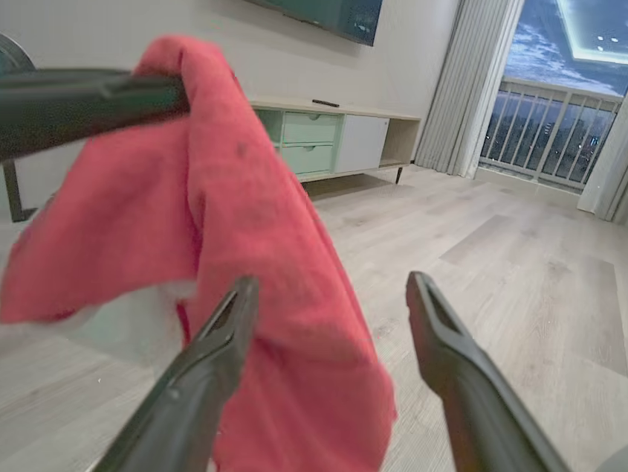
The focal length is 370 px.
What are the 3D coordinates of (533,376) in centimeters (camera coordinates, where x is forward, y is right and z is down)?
(97.2, 59.0, 37.7)

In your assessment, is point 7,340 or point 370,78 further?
point 370,78

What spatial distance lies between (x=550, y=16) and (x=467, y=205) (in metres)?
2.05

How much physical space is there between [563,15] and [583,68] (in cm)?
49.7

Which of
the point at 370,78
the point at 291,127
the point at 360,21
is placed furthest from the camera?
the point at 370,78

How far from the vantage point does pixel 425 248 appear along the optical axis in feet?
5.51

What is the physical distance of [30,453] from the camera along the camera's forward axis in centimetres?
60.1

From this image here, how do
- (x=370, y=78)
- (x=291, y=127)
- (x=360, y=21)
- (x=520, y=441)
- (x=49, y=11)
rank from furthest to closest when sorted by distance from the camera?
1. (x=370, y=78)
2. (x=360, y=21)
3. (x=291, y=127)
4. (x=49, y=11)
5. (x=520, y=441)

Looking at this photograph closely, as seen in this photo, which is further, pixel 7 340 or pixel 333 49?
pixel 333 49

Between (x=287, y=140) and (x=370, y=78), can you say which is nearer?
(x=287, y=140)

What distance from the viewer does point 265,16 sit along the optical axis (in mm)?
1686

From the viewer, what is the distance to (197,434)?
7.1cm

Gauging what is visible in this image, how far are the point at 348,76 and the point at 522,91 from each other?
2017mm

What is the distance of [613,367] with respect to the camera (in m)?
1.07

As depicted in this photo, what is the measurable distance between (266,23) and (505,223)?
1810 millimetres

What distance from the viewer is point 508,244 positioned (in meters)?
1.95

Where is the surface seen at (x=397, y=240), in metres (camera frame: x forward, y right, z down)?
(1.710, 0.392, 0.025)

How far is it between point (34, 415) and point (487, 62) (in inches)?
149.51

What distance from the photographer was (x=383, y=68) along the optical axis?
2.67 metres

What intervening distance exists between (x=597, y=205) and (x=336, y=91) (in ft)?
8.16

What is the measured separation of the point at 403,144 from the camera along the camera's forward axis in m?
2.65

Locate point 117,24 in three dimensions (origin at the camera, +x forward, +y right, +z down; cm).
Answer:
(123.3, -66.2, -70.9)

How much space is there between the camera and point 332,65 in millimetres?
2205
